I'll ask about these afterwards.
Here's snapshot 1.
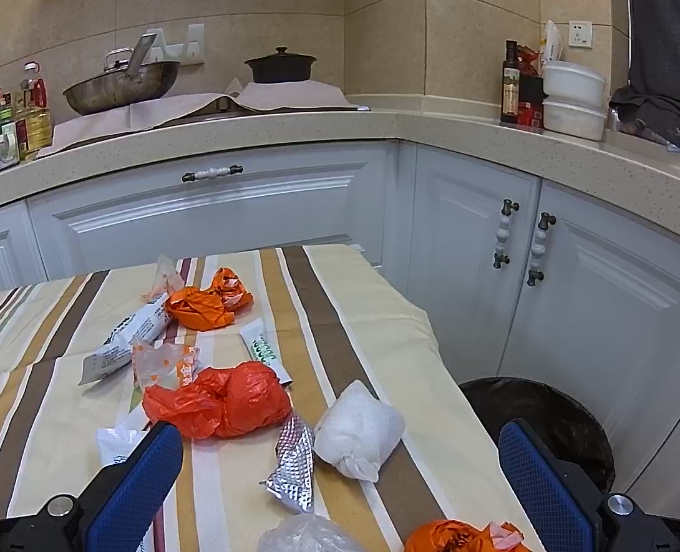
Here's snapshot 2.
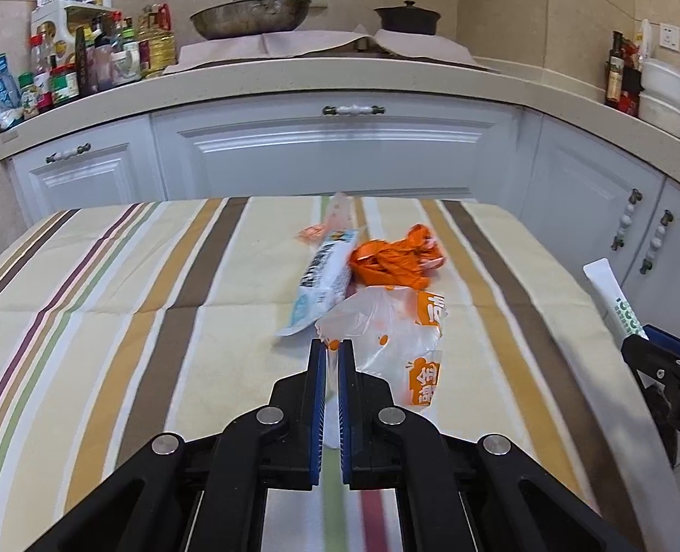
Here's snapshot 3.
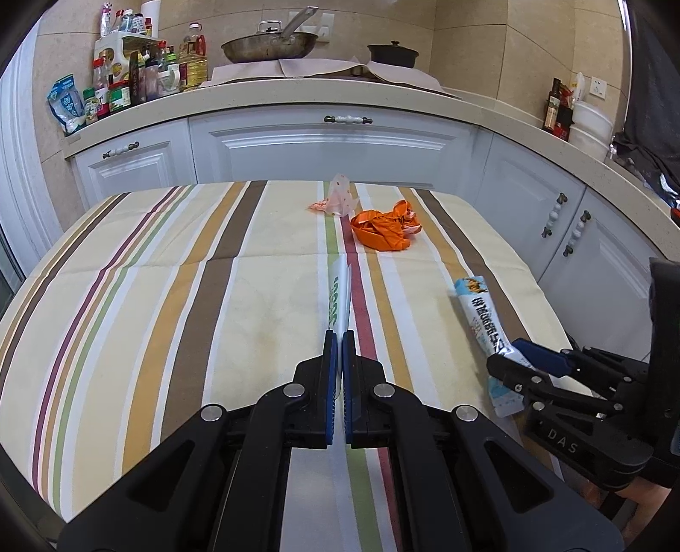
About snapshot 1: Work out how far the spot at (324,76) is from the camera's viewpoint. approx. 124.0 cm
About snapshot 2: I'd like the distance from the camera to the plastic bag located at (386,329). approx. 13.2 cm
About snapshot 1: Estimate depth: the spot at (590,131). approx. 77.6 cm
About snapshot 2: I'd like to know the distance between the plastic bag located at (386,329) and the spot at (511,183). approx. 76.9 cm
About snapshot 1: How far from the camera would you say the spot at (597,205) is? approx. 42.6 cm
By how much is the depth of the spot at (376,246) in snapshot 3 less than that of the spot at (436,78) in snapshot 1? 58.7 cm
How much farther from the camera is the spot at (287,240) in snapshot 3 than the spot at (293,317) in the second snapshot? 5.3 cm
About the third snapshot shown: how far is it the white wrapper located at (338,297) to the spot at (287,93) approx. 55.0 cm
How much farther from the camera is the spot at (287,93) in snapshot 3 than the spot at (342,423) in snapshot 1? 27.3 cm
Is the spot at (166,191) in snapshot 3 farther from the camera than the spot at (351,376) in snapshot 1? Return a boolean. true
